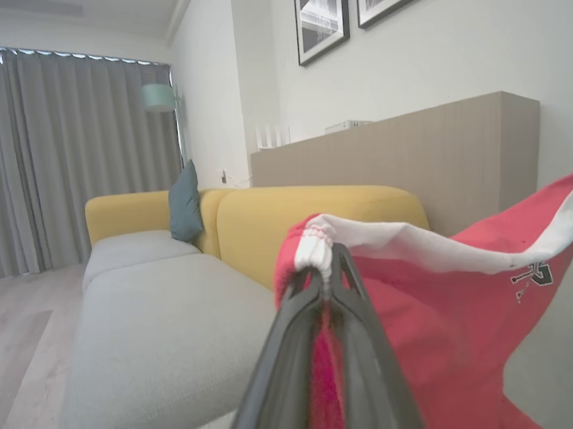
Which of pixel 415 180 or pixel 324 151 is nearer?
pixel 415 180

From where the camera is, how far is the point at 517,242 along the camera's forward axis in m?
0.175

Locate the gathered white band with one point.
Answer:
[315, 249]

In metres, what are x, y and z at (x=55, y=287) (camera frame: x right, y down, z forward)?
(-1.796, 0.573, 2.423)

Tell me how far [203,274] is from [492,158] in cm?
104.4

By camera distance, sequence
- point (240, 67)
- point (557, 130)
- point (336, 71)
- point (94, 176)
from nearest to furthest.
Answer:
point (557, 130), point (336, 71), point (240, 67), point (94, 176)

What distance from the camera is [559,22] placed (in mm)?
687

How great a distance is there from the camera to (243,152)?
1.985 m

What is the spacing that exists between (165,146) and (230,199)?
2397 mm

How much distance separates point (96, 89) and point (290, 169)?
109.16 inches

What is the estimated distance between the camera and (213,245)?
1.693 meters

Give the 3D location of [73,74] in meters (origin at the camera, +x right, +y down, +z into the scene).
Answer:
(-2.076, -1.372, 3.100)

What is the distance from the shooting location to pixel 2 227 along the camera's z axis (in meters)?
2.843

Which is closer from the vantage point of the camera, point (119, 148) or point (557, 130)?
point (557, 130)

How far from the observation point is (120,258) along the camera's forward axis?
1.623 m

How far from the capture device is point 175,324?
760 millimetres

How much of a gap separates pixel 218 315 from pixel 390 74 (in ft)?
3.743

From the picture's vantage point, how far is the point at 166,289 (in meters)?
1.038
